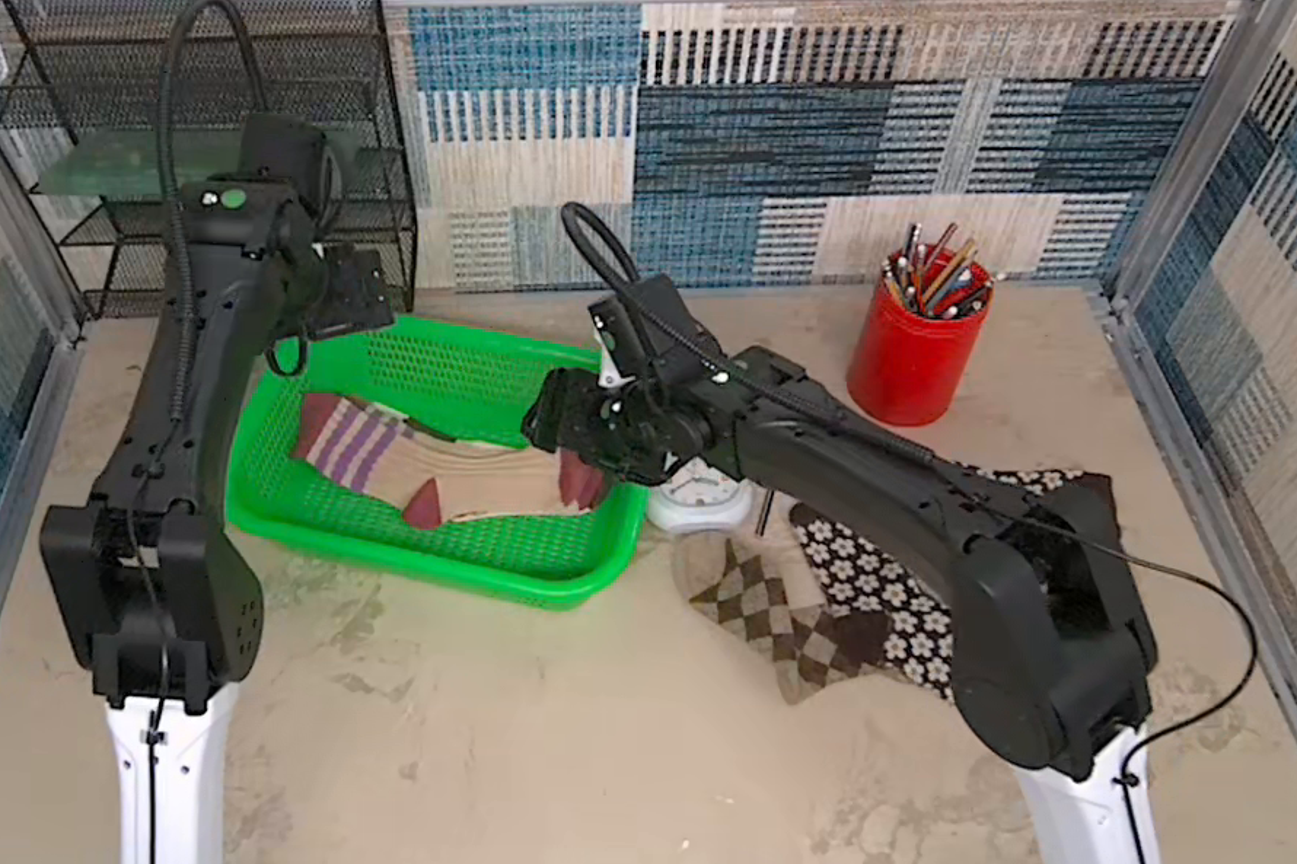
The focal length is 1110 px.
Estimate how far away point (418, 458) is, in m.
1.06
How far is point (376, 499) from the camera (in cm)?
105.5
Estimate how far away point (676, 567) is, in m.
1.00
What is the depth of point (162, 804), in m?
0.63
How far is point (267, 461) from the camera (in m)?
1.03
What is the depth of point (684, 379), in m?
0.76
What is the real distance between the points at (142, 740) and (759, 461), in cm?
39.6
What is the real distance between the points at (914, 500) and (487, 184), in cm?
68.1
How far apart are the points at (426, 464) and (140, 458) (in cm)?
45.0
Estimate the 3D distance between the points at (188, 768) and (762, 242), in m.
0.84
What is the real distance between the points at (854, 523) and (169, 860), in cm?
43.9
